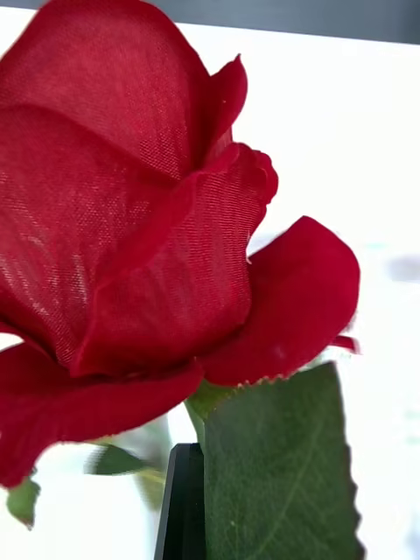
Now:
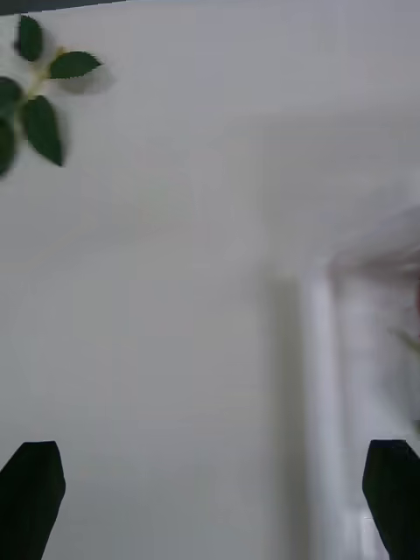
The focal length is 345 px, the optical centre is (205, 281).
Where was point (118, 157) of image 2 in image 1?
out of view
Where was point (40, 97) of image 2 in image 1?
out of view
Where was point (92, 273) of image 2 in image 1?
out of view
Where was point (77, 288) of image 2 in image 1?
out of view
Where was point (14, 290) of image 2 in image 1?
out of view
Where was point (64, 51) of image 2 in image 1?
out of view
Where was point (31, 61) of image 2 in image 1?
out of view
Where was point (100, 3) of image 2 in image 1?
out of view
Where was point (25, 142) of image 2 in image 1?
out of view
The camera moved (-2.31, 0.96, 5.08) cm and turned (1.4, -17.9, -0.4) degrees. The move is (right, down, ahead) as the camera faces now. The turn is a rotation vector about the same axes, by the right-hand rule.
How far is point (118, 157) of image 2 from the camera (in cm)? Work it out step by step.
Match in image 1: out of view, so can't triangulate
Depth by eye ≈ 26.9 cm
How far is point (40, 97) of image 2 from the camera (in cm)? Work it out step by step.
Match in image 1: out of view, so can't triangulate
Depth by eye ≈ 27.1 cm
